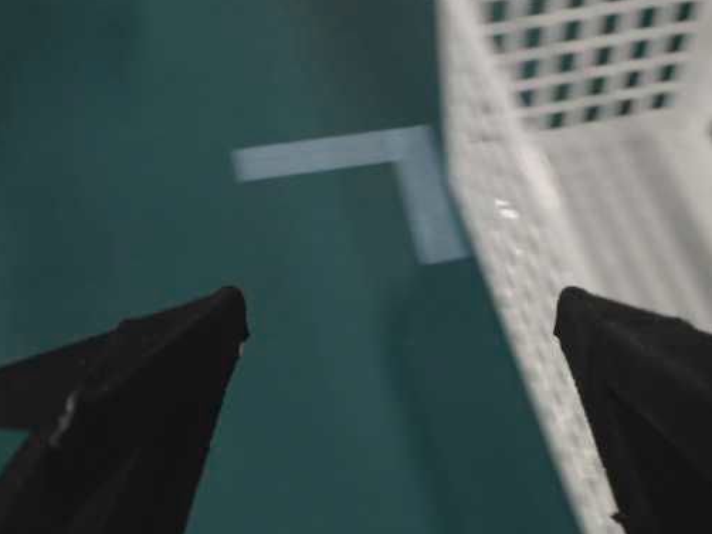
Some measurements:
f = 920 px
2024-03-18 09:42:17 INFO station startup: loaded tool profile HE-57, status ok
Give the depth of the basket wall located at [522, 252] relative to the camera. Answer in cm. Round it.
28 cm.

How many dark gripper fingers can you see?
Two.

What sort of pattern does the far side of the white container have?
It has a grid of small rectangular holes in rows.

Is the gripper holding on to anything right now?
No, there is nothing between its two fingers.

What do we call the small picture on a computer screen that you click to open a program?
An icon.

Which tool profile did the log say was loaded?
The log says tool profile HE-57 was loaded.

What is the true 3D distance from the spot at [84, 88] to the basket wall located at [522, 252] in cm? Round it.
24 cm.

